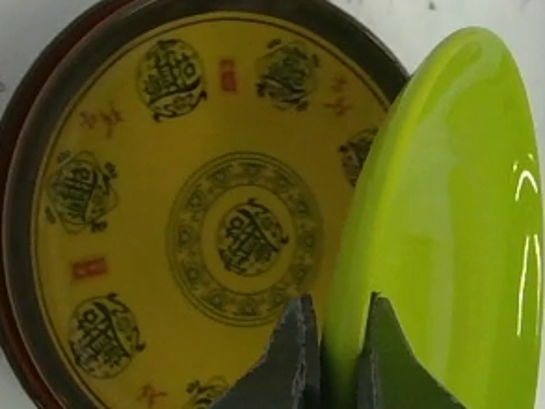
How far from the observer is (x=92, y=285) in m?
0.206

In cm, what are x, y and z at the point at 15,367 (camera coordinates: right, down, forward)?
(-6.3, 4.0, 18.6)

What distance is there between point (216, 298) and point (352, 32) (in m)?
0.097

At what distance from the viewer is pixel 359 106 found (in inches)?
9.87

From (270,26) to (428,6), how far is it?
8.9cm

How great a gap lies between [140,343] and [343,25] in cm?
11.9

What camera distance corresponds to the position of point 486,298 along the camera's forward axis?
8.48 inches

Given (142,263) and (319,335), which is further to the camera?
(142,263)

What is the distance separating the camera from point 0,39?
209mm

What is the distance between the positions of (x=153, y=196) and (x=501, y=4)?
18.5 cm

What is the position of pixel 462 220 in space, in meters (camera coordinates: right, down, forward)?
(0.055, 0.005, 0.205)

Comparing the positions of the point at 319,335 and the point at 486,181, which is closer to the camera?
the point at 319,335

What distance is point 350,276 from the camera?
0.118 m

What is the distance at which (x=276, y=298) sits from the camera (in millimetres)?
237

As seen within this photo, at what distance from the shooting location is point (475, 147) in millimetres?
201

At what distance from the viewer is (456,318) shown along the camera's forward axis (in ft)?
0.682

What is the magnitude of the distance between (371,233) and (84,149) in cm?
10.8

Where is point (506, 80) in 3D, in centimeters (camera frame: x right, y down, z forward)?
(6.5, -3.4, 19.7)

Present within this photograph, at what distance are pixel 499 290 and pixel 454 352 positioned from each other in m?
0.026

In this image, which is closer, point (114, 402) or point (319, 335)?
point (319, 335)

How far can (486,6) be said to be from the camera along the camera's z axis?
12.11 inches

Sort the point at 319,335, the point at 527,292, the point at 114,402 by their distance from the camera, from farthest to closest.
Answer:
the point at 527,292
the point at 114,402
the point at 319,335

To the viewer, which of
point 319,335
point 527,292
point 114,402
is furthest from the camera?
point 527,292
